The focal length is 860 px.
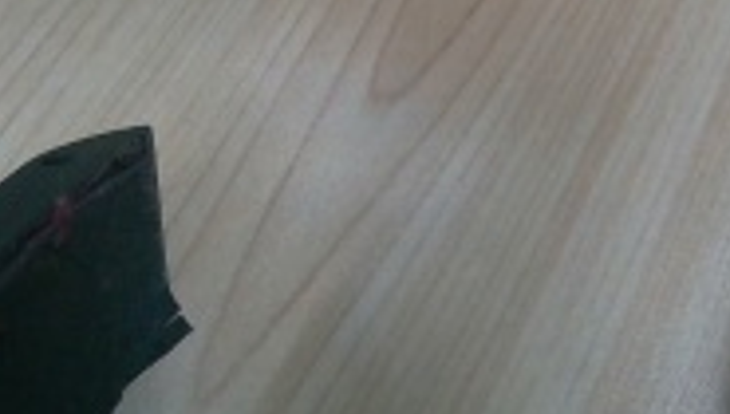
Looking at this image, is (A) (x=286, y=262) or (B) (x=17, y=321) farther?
(A) (x=286, y=262)

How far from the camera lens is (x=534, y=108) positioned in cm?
12.9

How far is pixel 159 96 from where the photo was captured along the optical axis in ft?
0.464

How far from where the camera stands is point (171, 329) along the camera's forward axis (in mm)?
122

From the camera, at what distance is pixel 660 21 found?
5.18 inches

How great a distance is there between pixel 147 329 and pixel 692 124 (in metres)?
0.081

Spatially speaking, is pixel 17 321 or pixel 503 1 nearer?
pixel 17 321

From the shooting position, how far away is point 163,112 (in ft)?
0.460

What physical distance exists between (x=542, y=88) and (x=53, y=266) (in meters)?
0.079

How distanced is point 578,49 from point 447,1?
23 millimetres

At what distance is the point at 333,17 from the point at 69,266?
2.95 inches

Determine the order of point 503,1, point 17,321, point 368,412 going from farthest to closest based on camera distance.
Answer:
point 503,1 → point 368,412 → point 17,321

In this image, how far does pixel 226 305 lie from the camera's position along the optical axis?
0.411 ft

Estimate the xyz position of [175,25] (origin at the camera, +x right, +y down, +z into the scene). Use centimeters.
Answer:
(-3.2, -3.1, 14.7)

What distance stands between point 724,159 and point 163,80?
0.089 metres

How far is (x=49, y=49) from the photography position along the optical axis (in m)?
0.149

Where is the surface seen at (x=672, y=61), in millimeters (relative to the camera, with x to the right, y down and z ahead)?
(48, -23, 128)

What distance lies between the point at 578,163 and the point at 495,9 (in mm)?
31

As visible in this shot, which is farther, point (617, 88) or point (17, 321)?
point (617, 88)

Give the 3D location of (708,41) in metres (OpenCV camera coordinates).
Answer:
(0.054, -0.026, 0.129)

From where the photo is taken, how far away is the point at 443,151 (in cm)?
12.9

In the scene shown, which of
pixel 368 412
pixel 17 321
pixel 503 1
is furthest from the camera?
pixel 503 1

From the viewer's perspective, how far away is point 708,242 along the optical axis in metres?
0.117
